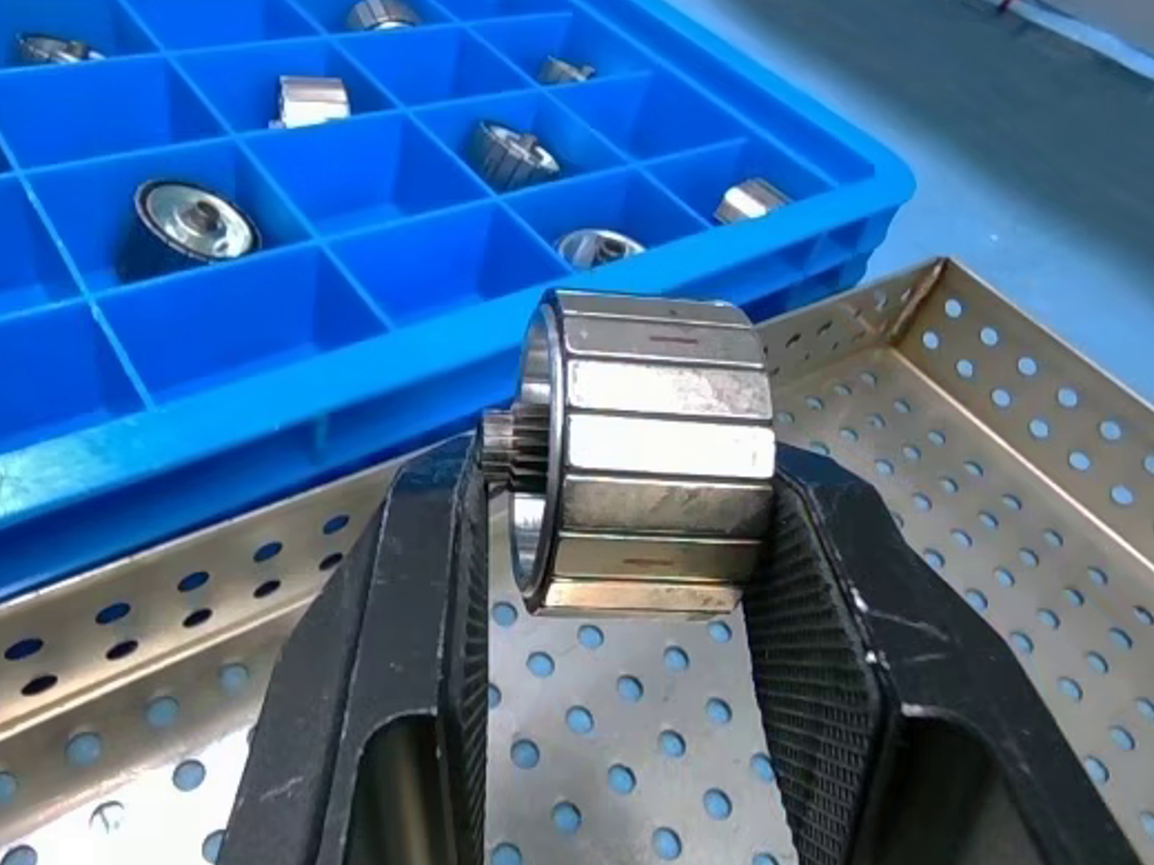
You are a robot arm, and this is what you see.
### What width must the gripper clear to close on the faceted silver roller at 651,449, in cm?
3.1 cm.

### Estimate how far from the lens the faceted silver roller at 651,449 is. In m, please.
0.086 m.

